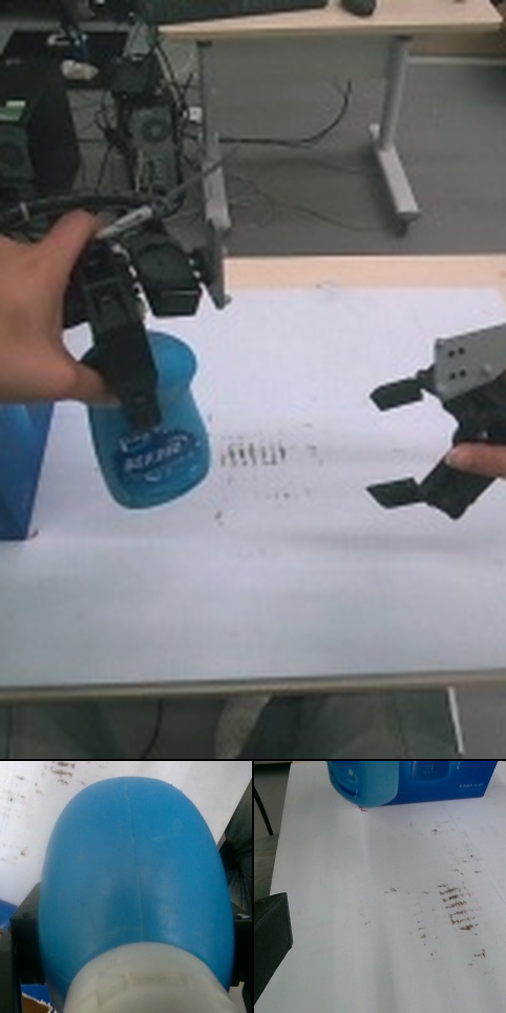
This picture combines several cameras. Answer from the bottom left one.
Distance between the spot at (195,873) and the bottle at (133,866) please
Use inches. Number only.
0.8

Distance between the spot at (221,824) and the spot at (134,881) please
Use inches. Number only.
11.8

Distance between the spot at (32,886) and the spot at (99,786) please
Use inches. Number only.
11.2

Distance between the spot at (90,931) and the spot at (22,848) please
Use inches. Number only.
11.7

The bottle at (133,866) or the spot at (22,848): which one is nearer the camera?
bottle at (133,866)

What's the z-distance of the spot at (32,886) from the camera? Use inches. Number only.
13.2

